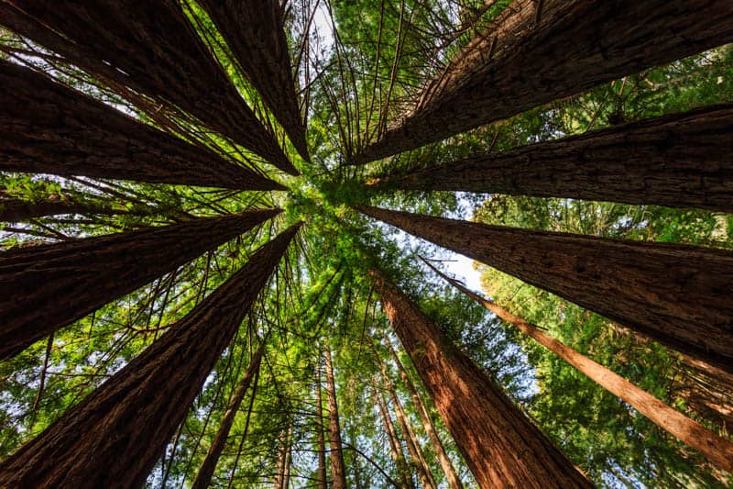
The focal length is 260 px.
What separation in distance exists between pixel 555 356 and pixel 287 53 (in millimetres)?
8448

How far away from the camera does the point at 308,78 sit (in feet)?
11.1

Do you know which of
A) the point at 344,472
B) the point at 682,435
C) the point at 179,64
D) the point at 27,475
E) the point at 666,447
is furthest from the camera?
the point at 666,447

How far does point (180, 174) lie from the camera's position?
254cm

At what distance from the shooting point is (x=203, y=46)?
2.14 meters

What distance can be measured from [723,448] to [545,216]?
549cm

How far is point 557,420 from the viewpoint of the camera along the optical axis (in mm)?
5598

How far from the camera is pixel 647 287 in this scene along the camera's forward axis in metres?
1.63

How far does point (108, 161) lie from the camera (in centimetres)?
184

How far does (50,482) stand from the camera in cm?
109

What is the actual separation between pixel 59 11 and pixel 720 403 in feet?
36.5

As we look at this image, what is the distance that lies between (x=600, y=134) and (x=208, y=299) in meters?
3.97

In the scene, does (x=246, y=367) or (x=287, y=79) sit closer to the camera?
(x=287, y=79)

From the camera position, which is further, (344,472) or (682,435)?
(344,472)

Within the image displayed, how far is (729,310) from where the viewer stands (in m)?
1.37

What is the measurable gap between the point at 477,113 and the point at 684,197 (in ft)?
6.41

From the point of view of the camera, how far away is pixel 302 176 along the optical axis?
737cm

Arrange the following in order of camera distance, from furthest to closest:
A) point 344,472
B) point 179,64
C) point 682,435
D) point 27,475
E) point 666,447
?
point 666,447, point 344,472, point 682,435, point 179,64, point 27,475

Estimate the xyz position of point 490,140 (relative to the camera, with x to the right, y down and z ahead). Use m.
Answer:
(2.54, -2.12, 5.39)

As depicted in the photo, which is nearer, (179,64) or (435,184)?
(179,64)

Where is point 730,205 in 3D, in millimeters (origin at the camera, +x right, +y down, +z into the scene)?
(2396, -253, 1730)

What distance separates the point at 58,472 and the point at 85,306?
1190 millimetres

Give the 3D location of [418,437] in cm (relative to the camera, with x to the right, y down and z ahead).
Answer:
(175, 651, 890)
